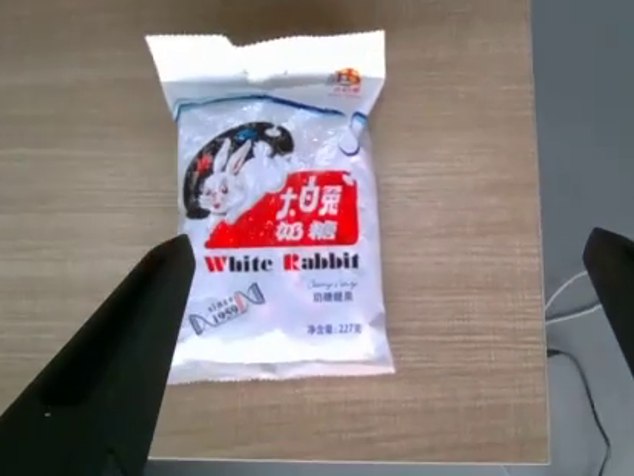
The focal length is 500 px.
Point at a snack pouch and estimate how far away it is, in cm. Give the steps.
Location: (273, 100)
Edges: (265, 42), (275, 378)
Span in pixels = sqrt((275 - 265)^2 + (378 - 42)^2) = 336 px
Physical span: about 19.7 cm
Depth = focal length * physical span / span in pixels = 500 * 19.7 / 336 = 29.3 cm
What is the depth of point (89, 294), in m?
0.333
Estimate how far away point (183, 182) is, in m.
0.296
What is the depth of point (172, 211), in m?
0.332
